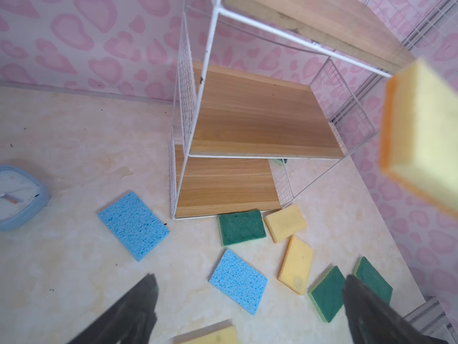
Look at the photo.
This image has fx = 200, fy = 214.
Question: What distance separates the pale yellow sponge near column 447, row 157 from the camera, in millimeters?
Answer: 102

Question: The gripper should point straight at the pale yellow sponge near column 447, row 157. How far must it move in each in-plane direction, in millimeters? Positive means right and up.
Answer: (+104, +49)

